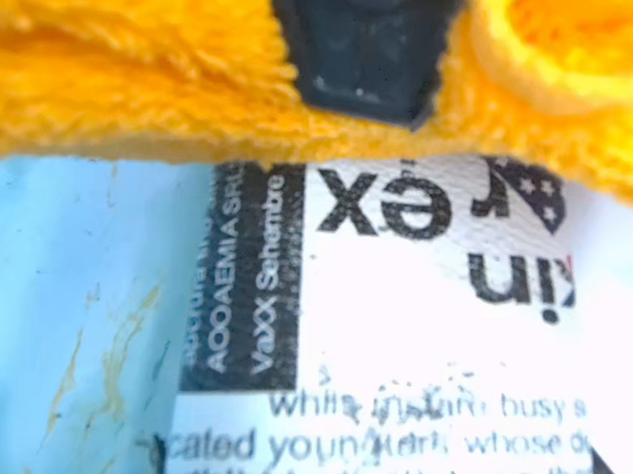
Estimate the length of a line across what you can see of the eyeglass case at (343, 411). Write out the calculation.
Physical size ≈ 5.4 cm
Edges: (176, 411), (590, 411)
Apparent size = 590 - 176 = 414 px
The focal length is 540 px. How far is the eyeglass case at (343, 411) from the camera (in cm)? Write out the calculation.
Distance from the camera = focal length * physical size / apparent size = 540 * 5.4 / 414 = 7.0 cm
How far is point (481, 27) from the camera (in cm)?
5.8
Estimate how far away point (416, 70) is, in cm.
6.5
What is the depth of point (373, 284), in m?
0.072
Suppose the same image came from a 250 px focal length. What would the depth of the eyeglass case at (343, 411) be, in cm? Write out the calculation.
Distance from the camera = focal length * physical size / apparent size = 250 * 5.4 / 414 = 3.3 cm
